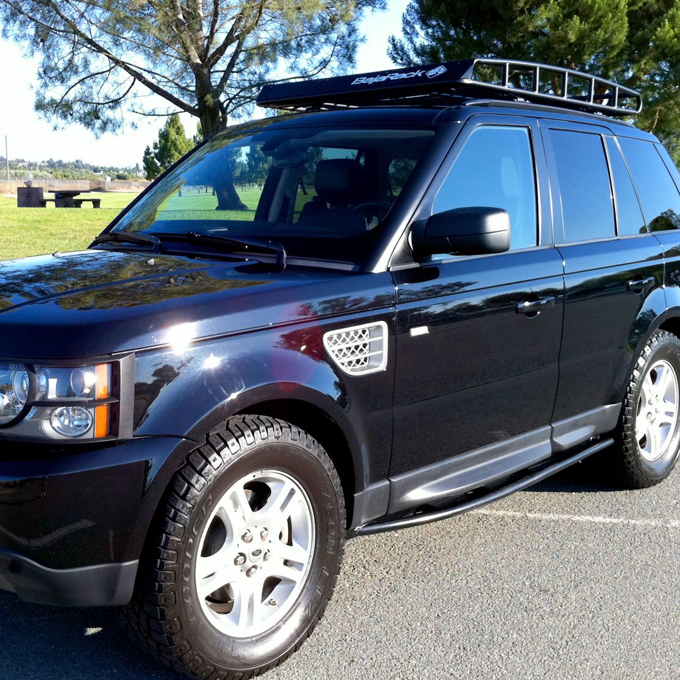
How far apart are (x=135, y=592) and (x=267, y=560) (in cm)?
49

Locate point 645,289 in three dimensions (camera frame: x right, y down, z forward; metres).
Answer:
(1.58, -0.26, 4.59)

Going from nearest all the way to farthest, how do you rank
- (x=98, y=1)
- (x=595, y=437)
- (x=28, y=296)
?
(x=28, y=296) → (x=595, y=437) → (x=98, y=1)

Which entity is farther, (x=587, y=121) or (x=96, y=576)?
(x=587, y=121)

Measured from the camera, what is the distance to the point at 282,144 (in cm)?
410

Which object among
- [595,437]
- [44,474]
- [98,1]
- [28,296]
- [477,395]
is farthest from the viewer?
[98,1]

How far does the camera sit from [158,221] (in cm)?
408

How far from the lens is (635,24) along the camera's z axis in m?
22.8

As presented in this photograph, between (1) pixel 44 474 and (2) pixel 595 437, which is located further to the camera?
(2) pixel 595 437

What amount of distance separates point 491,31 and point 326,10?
684cm

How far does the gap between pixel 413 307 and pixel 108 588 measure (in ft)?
4.76

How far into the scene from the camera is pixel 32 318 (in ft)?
8.55

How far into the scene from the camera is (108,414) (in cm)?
249

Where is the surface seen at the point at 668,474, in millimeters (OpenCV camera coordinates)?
(1859, 761, 5036)

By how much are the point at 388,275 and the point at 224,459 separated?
98 centimetres

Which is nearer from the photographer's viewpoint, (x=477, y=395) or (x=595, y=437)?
(x=477, y=395)

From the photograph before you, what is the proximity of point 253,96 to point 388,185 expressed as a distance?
49.2 feet

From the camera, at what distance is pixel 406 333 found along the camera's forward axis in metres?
3.24

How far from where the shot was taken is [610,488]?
193 inches

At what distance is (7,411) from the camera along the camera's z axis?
8.20ft

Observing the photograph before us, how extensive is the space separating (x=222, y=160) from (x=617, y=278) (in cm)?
201

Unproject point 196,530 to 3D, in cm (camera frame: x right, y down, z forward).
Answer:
(-43, 58, 268)

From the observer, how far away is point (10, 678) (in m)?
2.88
